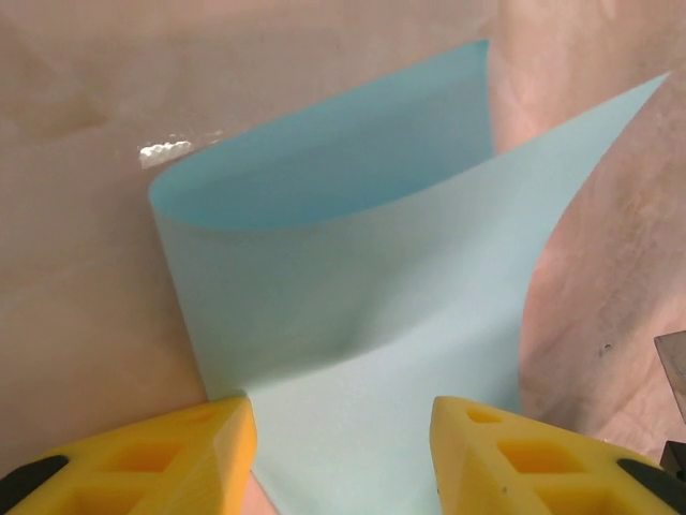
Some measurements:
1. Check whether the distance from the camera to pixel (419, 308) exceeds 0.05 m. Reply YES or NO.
YES
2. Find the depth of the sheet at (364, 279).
10.1 cm
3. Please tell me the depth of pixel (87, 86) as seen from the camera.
6.2 cm
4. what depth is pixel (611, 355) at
20.6 cm
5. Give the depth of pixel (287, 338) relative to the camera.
9.3 cm
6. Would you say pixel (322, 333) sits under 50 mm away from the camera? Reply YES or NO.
NO
